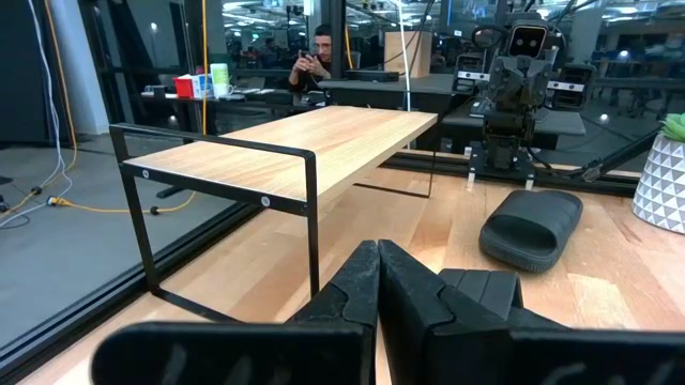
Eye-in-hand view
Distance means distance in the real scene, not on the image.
Pixel (120,80) lies at a distance from pixel (655,246) of about 540cm.
Pixel (126,339) is at a depth of 3cm.
The distance from the camera to pixel (559,122) is 94cm.
